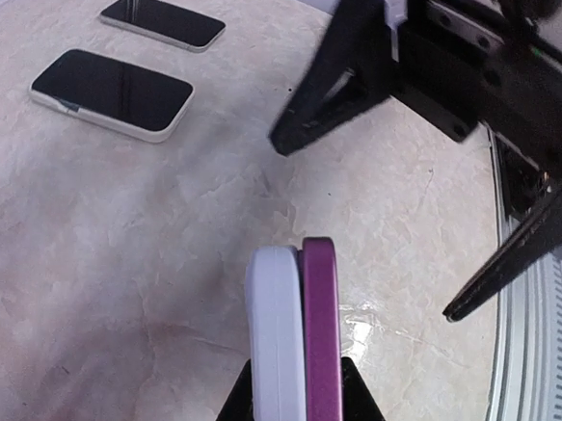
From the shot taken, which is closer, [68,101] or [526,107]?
[526,107]

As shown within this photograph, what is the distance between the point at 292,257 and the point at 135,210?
18.2 centimetres

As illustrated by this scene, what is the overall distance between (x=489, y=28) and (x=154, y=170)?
0.230 meters

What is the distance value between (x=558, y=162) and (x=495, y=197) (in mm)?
293

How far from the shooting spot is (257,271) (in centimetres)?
7.5

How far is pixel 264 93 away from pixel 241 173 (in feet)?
0.341

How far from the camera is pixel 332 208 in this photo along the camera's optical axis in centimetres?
27.2

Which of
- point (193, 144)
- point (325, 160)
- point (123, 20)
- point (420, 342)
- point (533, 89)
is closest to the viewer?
point (533, 89)

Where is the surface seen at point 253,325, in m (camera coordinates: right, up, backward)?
(-0.006, -0.024, -0.069)

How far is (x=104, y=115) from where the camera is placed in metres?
0.243

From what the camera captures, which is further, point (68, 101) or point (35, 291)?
point (68, 101)

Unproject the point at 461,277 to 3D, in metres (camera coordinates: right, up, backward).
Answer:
(0.161, -0.062, -0.273)

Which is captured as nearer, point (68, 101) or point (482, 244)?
point (68, 101)

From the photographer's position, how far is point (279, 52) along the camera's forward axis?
36.8cm

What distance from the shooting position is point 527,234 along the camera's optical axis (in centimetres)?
6.8

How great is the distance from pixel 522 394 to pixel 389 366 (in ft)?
0.511

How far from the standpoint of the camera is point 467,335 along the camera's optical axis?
0.244 metres

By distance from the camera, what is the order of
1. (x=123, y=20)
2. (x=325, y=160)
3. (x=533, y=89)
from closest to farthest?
1. (x=533, y=89)
2. (x=325, y=160)
3. (x=123, y=20)

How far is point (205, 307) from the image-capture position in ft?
0.673

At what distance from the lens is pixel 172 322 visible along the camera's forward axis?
0.194m

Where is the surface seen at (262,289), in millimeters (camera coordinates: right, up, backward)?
(-4, -17, -73)

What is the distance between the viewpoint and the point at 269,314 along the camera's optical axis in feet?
0.226

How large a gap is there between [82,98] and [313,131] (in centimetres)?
21.7
